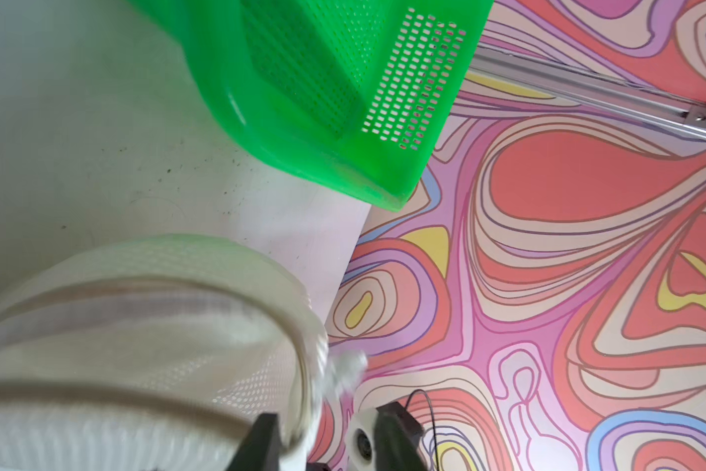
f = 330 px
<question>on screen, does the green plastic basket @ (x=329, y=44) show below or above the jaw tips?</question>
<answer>above</answer>
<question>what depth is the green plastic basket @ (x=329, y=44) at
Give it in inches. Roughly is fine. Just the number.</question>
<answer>11</answer>
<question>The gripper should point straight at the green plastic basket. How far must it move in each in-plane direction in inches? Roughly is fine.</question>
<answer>right 0, up 4</answer>
